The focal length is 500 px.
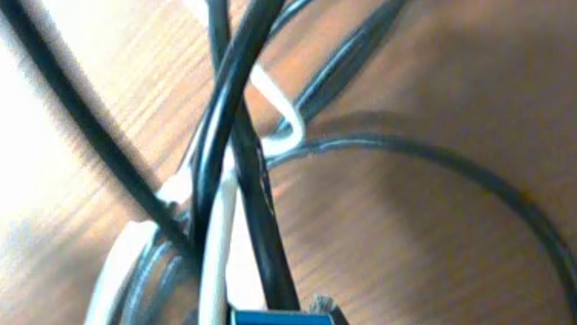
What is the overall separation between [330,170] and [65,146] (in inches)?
6.97

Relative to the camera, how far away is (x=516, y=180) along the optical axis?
0.136 meters

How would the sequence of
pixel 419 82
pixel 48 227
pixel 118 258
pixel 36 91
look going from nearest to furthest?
pixel 419 82, pixel 118 258, pixel 48 227, pixel 36 91

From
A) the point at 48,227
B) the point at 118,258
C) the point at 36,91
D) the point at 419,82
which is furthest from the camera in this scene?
the point at 36,91

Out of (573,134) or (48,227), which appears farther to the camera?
(48,227)

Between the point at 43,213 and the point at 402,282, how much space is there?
0.218 metres

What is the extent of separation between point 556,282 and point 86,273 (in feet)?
0.675

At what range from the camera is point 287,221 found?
17.6cm

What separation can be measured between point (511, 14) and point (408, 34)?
0.097 ft

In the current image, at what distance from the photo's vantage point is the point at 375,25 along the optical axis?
16.9 centimetres

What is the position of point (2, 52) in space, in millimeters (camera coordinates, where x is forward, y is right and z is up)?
(351, -211, 81)

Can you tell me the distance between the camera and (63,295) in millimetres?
252

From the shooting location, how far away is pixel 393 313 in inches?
5.85

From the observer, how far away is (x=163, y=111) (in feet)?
0.743

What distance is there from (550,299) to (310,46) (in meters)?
0.110

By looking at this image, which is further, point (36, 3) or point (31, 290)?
point (36, 3)

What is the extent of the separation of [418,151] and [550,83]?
0.125 ft

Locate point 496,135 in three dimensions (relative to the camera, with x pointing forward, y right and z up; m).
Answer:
(0.141, 0.056, 0.007)

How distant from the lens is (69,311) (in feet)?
0.806

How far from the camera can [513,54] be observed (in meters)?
0.142

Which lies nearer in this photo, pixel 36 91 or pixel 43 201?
pixel 43 201

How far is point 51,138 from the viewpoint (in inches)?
11.26

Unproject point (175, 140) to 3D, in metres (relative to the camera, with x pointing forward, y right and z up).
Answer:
(0.218, -0.050, 0.010)
